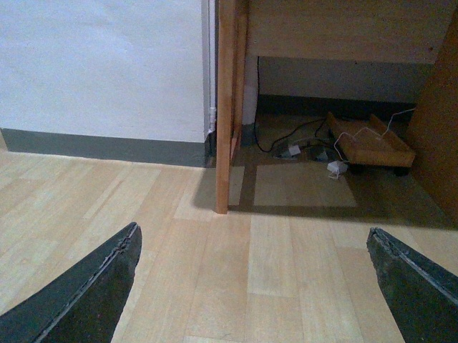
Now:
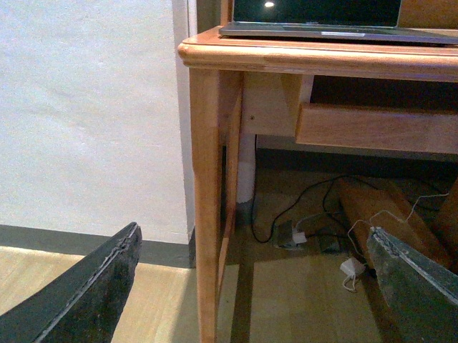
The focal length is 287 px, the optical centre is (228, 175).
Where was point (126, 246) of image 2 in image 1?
on the gripper
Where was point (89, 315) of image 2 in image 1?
on the gripper
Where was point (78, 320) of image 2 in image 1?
on the gripper
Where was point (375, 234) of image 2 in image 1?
on the gripper
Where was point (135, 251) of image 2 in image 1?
on the gripper
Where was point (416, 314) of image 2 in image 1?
on the gripper
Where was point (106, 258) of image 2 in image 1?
on the gripper
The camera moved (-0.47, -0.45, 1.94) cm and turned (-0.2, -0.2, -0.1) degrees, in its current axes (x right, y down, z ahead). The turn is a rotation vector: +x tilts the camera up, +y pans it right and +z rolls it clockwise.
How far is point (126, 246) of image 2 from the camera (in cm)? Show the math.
Match in image 1: it moves with the camera, so can't triangulate
Depth ≈ 8.7 cm
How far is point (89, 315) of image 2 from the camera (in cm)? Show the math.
Match in image 1: it moves with the camera, so can't triangulate
Depth ≈ 7.1 cm
